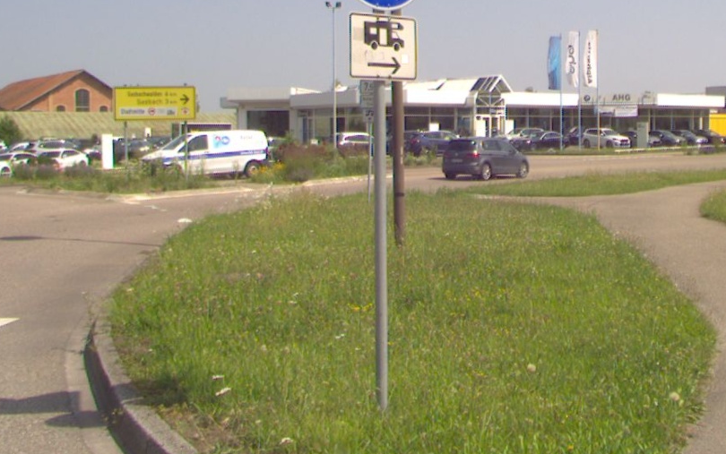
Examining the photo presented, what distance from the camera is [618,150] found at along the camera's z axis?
56643mm

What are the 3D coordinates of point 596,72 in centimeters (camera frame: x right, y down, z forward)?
(1568, -994, 5704)

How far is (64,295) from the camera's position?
9100 mm

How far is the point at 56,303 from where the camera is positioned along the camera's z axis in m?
8.67

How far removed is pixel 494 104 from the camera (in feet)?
239

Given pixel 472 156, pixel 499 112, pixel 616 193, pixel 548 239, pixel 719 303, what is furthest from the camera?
pixel 499 112

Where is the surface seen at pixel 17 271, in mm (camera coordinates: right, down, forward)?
(-3825, 451, 10484)

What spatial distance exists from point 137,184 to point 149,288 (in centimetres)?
1703

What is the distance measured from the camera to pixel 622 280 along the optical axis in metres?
8.82

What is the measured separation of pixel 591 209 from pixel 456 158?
44.0ft

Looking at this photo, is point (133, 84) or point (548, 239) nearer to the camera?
point (548, 239)

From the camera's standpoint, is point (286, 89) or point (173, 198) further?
point (286, 89)

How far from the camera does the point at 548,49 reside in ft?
192

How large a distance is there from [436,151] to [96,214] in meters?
27.9

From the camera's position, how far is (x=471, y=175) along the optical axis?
31.9 meters

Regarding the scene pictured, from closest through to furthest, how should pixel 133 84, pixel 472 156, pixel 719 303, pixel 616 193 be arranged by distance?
pixel 719 303, pixel 616 193, pixel 133 84, pixel 472 156

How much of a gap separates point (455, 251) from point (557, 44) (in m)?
52.3

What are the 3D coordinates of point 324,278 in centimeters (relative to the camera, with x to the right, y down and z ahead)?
(-34, 45, 838)

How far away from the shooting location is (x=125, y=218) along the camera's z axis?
688 inches

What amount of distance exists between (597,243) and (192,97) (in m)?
17.8

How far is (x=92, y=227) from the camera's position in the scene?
15.7 meters

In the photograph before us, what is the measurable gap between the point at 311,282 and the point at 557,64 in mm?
54475
